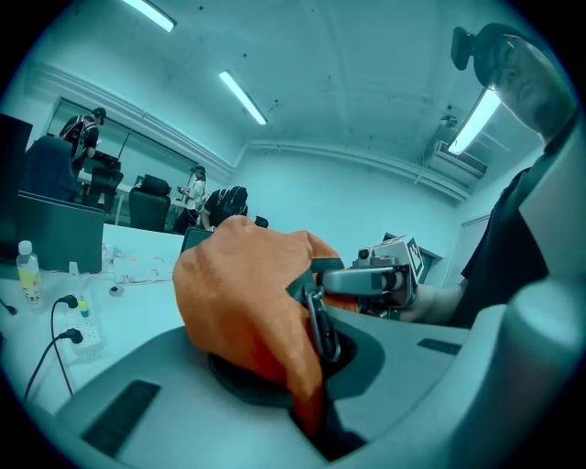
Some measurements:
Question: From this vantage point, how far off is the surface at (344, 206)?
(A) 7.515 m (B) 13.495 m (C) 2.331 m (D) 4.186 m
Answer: (C) 2.331 m

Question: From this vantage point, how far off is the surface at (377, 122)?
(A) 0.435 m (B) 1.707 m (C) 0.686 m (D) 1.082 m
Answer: (B) 1.707 m

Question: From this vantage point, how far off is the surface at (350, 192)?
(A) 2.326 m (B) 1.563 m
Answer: (A) 2.326 m

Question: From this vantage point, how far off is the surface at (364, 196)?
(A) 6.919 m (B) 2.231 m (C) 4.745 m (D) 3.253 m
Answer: (B) 2.231 m

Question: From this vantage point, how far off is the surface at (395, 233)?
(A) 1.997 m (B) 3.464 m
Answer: (A) 1.997 m

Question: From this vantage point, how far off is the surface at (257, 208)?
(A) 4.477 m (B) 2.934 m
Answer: (B) 2.934 m

